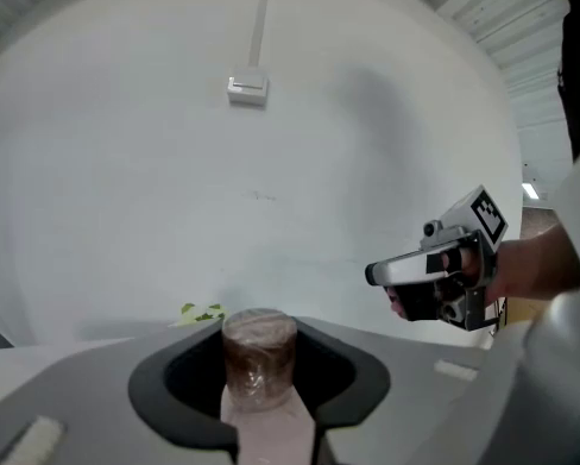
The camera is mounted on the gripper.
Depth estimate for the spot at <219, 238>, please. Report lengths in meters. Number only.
0.40

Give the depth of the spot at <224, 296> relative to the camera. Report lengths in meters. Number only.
0.41

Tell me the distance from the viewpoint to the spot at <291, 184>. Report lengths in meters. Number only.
0.42

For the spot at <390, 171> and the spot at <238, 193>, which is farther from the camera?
spot at <390, 171>

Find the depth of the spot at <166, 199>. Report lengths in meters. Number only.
0.36

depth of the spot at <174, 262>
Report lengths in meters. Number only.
0.38

